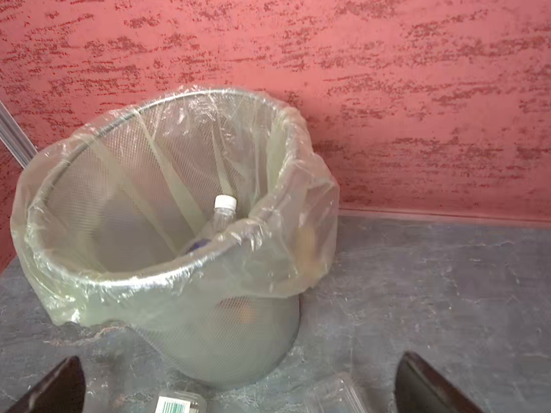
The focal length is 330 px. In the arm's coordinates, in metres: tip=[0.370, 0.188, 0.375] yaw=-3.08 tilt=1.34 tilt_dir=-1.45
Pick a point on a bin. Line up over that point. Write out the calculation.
Bin: pixel (228, 322)
Where the gripper would land: below the picture
Error right in the picture ≈ -0.056 m
Error up in the picture ≈ 0.127 m
Picture right, in the arm's axes = (cos(yaw), sin(yaw)) = (cos(-3.08), sin(-3.08)) = (-0.998, -0.062)
Picture up, in the arm's axes = (-sin(yaw), cos(yaw)) = (0.062, -0.998)
Move = error right * picture right + error up * picture up = -0.056 * (-0.998, -0.062) + 0.127 * (0.062, -0.998) = (0.064, -0.123) m
New position = tip + move = (0.370, 0.188) + (0.064, -0.123) = (0.434, 0.065) m
Length of the move = sqrt(0.064^2 + (-0.123)^2) = 0.139 m
Lined up to begin with (within 0.02 m)? 0.139 >= 0.02, so no
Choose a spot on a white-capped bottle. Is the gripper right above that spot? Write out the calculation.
White-capped bottle: pixel (221, 214)
Where the gripper would land: below the picture
Error right in the picture ≈ -0.078 m
Error up in the picture ≈ 0.308 m
Picture right, in the arm's axes = (cos(yaw), sin(yaw)) = (cos(-3.08), sin(-3.08)) = (-0.998, -0.062)
Picture up, in the arm's axes = (-sin(yaw), cos(yaw)) = (0.062, -0.998)
Move = error right * picture right + error up * picture up = -0.078 * (-0.998, -0.062) + 0.308 * (0.062, -0.998) = (0.097, -0.303) m
New position = tip + move = (0.370, 0.188) + (0.097, -0.303) = (0.467, -0.115) m
Length of the move = sqrt(0.097^2 + (-0.303)^2) = 0.318 m
Lined up (within 0.02 m)? 0.318 >= 0.02, so no
